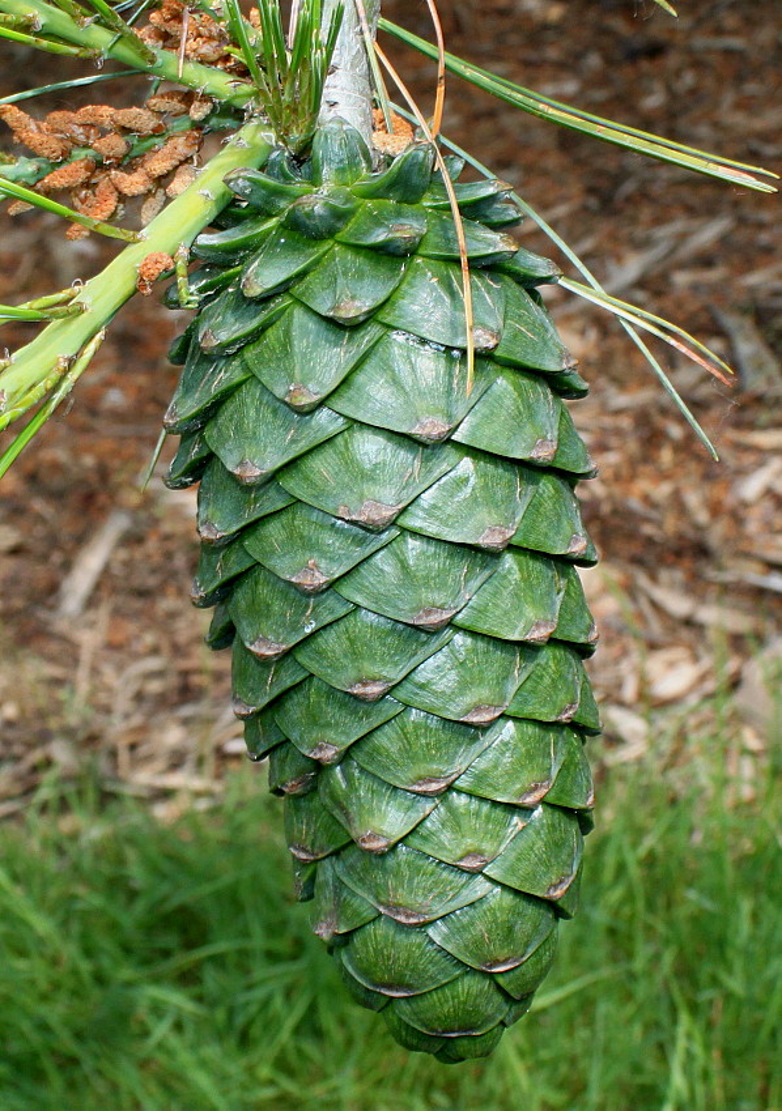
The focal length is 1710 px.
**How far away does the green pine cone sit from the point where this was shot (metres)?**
0.303 m

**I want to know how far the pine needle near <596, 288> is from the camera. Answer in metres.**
0.325 m

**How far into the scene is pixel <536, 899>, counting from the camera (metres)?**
0.323 m

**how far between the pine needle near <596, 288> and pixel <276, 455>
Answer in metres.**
0.072 m

